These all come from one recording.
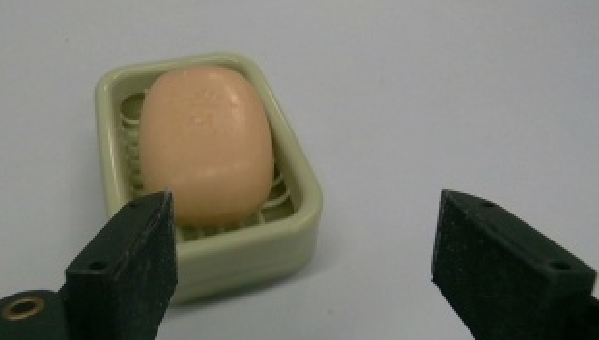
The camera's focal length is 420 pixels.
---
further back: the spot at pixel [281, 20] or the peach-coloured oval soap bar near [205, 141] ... the spot at pixel [281, 20]
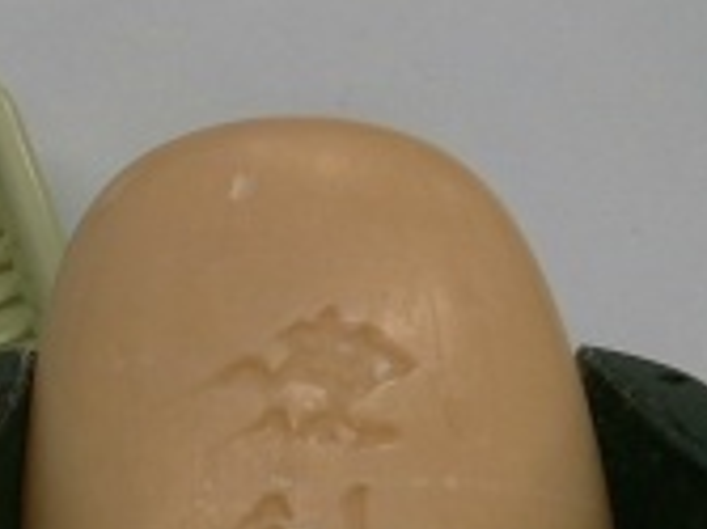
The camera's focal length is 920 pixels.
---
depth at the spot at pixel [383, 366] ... 2.9 inches
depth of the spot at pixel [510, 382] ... 3.1 inches
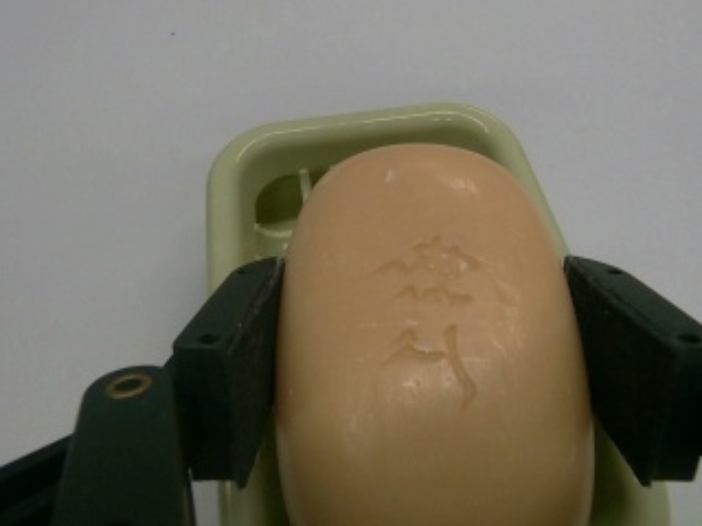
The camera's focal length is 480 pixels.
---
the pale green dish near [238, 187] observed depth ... 4.8 inches
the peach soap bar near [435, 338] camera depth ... 2.7 inches
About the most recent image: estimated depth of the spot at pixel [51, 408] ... 5.0 inches
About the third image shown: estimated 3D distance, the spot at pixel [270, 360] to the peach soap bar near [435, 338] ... 1.2 inches
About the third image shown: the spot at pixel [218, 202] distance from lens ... 4.7 inches
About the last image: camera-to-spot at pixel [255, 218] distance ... 5.1 inches
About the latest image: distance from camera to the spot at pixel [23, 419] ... 5.0 inches
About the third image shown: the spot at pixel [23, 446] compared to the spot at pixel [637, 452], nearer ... the spot at pixel [637, 452]
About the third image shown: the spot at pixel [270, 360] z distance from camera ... 3.2 inches
